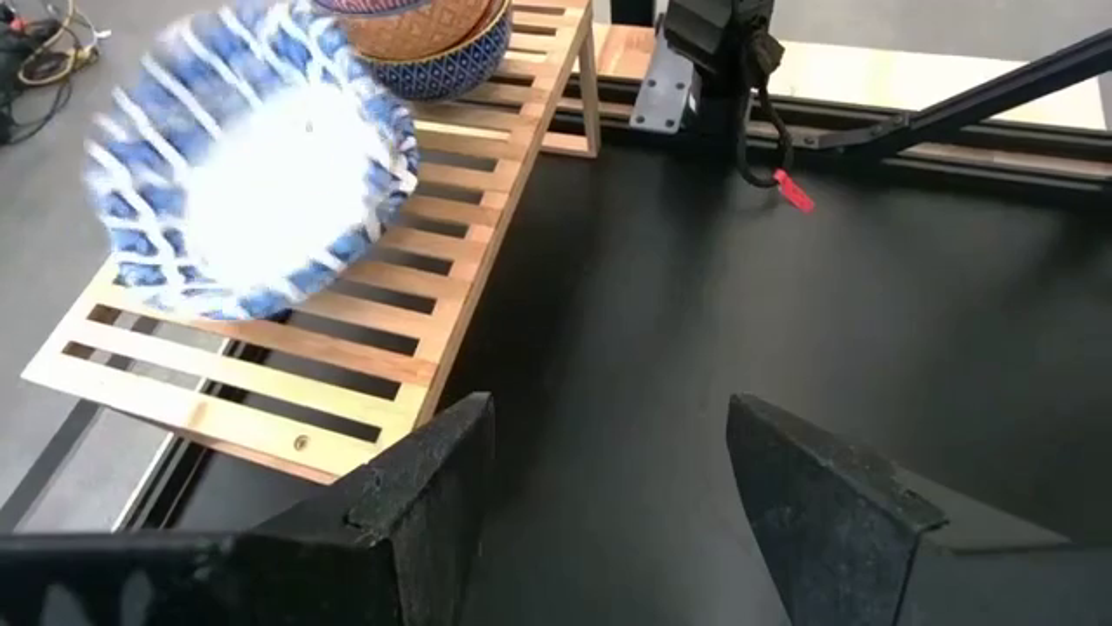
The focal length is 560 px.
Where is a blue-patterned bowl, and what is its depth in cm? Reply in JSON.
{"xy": [237, 54], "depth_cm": 32.2}
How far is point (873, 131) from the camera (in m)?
0.504
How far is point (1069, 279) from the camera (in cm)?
46.4
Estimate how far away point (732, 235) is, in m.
0.521
